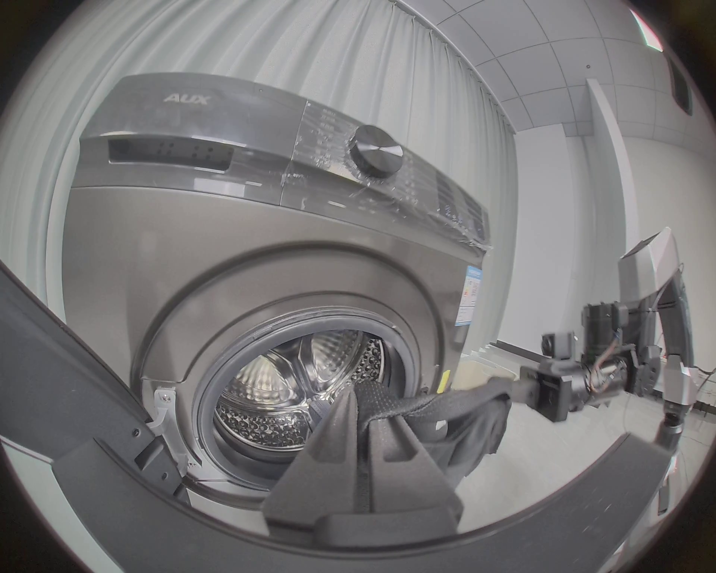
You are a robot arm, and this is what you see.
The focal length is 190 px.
The camera sees point (x=408, y=126) at a depth of 84.9 centimetres.
Comparing point (x=305, y=272) with point (x=258, y=160), the object at greater depth is point (x=305, y=272).
The camera is separated from point (x=475, y=206) by 30.4 centimetres.
Point (x=502, y=354) is more remote from the camera than point (x=195, y=341) by 165.7 centimetres.
Point (x=195, y=341) and point (x=305, y=272) are 12.5 centimetres apart.
Point (x=251, y=314) is at a depth of 16.6 centimetres.
Point (x=502, y=354) lies at a distance from point (x=408, y=126) of about 233.8 centimetres.
